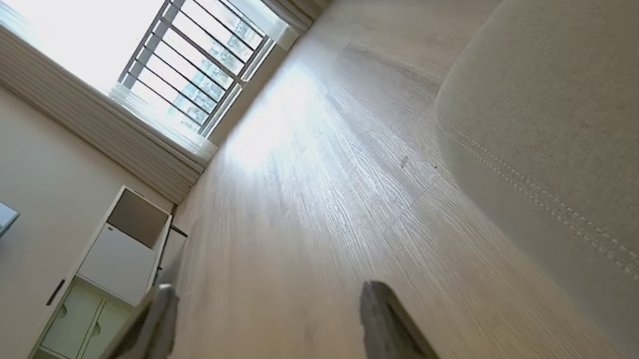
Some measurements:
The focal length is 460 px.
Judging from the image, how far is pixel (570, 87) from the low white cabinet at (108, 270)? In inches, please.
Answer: 78.2 in
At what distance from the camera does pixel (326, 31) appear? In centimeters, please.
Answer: 284.4 cm
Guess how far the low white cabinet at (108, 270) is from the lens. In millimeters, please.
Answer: 1914 mm
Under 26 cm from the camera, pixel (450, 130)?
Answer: No
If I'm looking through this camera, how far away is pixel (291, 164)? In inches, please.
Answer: 76.3 in
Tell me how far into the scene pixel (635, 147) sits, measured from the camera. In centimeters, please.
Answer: 25.0 cm
